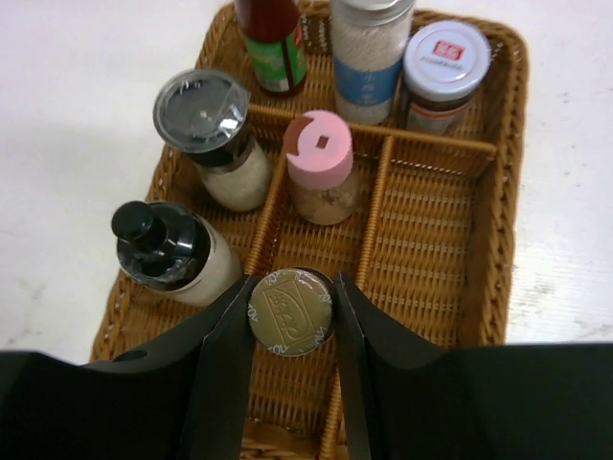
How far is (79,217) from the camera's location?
386mm

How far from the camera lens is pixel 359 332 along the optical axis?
0.283 ft

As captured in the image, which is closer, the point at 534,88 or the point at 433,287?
the point at 433,287

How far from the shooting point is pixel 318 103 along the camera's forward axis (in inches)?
15.38

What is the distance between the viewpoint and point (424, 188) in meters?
0.35

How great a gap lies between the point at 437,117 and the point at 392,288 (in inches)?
5.90

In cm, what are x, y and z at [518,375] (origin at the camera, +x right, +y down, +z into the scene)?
(1.8, 1.2, 3.2)

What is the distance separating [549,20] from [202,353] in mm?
499

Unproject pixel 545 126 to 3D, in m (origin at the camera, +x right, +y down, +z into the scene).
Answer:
(0.234, -0.105, 0.368)

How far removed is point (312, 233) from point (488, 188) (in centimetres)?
15.5

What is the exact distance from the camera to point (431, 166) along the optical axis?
0.34m

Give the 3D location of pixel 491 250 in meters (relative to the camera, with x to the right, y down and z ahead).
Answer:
(0.137, 0.013, 0.280)

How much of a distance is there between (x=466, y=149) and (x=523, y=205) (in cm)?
9.2

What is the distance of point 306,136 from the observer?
25.8cm

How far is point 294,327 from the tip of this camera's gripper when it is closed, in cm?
3.1

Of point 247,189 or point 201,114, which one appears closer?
point 201,114

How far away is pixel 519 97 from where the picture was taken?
310 millimetres

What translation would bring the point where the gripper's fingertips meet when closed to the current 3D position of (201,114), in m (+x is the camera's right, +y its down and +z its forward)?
(-0.064, -0.096, 0.093)

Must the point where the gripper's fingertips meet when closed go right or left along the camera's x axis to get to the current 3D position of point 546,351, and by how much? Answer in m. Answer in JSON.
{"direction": "right", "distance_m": 0.026}

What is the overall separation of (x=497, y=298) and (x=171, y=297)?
0.767ft

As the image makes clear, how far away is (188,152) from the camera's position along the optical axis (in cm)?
24.1

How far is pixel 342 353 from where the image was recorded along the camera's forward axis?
0.372 ft

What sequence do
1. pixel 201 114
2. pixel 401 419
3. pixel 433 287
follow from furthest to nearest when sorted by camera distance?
1. pixel 433 287
2. pixel 201 114
3. pixel 401 419

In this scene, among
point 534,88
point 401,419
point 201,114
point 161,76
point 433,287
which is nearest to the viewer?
point 401,419

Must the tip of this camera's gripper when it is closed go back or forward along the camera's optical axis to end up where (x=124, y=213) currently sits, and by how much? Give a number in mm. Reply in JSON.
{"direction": "forward", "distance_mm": 65}

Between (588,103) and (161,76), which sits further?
(161,76)

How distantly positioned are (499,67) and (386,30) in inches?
5.95
